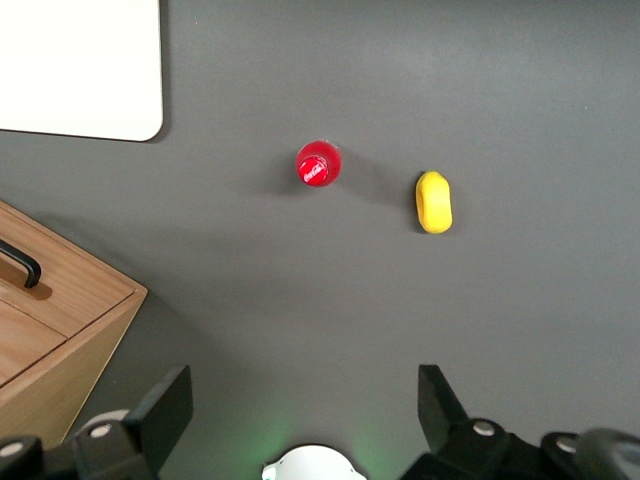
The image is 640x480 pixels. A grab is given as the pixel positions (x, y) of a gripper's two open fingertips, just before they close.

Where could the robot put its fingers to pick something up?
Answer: [[297, 150], [339, 172]]

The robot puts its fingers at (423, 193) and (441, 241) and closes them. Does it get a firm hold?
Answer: No

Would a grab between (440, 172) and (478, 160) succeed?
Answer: No

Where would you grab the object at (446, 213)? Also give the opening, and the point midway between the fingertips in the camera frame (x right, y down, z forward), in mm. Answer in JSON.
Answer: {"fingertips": [[409, 203], [452, 198]], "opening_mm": 60, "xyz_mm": [146, -54, 528]}

